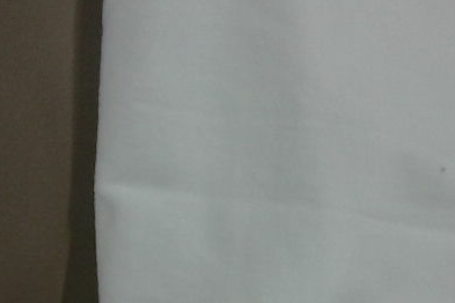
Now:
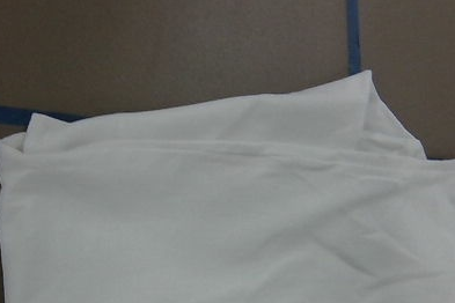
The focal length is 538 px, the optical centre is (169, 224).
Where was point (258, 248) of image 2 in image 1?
out of view
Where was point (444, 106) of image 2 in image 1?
out of view
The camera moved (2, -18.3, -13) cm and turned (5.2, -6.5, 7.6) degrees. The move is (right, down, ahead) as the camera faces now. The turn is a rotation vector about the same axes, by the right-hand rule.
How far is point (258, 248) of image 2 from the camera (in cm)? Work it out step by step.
Match in image 1: out of view, so can't triangulate
Estimated depth ≈ 32.3 cm
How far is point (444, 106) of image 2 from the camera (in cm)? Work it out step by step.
Match in image 1: out of view, so can't triangulate
Estimated depth ≈ 38.2 cm
